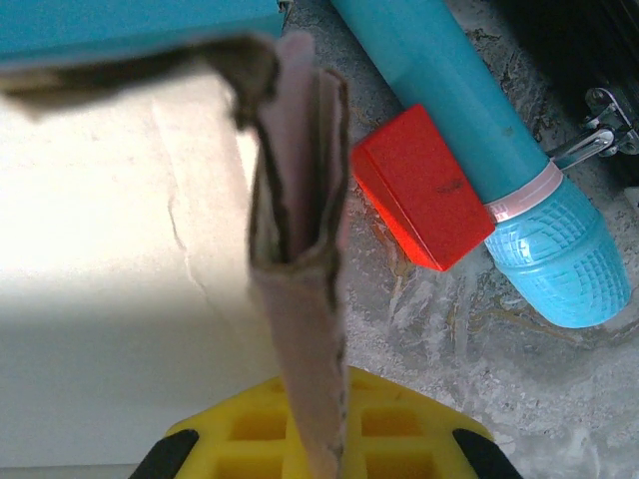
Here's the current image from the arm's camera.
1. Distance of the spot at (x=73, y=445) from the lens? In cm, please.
15.6
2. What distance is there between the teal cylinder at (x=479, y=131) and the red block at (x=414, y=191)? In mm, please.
33
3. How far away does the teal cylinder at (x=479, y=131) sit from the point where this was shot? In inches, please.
5.8
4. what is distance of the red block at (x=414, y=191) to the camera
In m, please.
0.147
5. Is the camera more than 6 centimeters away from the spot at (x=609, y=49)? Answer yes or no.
yes
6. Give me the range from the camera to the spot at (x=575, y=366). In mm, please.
208
